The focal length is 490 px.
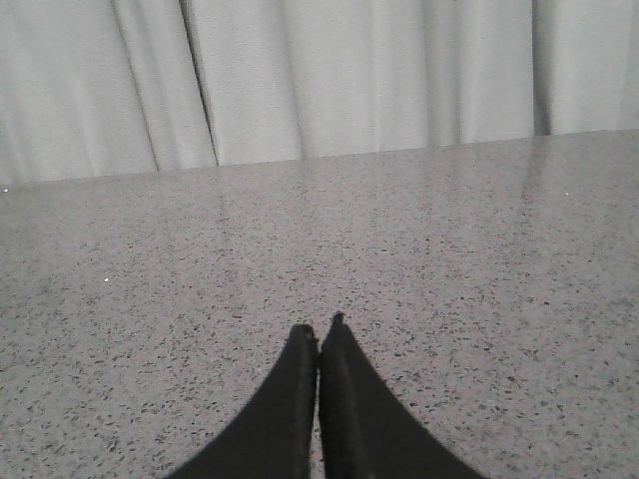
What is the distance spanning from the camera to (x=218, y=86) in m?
0.560

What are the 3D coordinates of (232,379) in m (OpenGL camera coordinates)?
(-0.044, -0.080, -0.247)

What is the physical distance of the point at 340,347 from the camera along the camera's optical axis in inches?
3.87

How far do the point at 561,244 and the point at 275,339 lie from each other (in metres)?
0.217

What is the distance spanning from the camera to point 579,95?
1.969ft

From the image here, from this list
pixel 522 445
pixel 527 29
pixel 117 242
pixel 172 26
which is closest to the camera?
pixel 522 445

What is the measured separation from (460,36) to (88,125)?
1.433ft

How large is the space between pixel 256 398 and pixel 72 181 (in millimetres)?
584

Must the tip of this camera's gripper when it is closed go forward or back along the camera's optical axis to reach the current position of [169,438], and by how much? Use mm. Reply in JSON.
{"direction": "forward", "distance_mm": 99}

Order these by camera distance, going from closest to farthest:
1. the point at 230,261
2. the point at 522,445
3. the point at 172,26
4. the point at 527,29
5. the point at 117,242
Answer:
the point at 522,445, the point at 230,261, the point at 117,242, the point at 172,26, the point at 527,29

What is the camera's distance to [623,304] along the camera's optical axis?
0.281 meters

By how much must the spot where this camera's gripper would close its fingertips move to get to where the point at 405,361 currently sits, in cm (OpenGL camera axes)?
(4.4, -3.9, -13.3)

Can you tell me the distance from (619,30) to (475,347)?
0.494 metres

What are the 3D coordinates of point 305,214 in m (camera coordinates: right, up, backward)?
(-0.014, 0.005, -0.445)

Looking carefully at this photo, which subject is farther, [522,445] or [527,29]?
[527,29]

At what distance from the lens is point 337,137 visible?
2.003ft

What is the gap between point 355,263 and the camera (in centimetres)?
34.9

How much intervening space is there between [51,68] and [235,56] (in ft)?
0.651

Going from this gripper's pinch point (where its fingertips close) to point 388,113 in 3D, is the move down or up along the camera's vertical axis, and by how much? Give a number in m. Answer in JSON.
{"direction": "up", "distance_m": 0.159}

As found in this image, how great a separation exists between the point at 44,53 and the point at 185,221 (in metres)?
0.264

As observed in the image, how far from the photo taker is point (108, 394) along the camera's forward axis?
244 millimetres

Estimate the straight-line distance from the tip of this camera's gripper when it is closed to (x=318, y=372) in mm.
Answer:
23

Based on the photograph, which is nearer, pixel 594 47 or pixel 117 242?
pixel 117 242

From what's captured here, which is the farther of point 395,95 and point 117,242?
point 395,95

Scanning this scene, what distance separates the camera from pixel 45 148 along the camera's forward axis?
0.576 meters

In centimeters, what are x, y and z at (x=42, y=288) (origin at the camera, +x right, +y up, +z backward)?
(-19.6, -4.9, -35.1)

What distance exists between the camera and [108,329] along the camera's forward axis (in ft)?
0.974
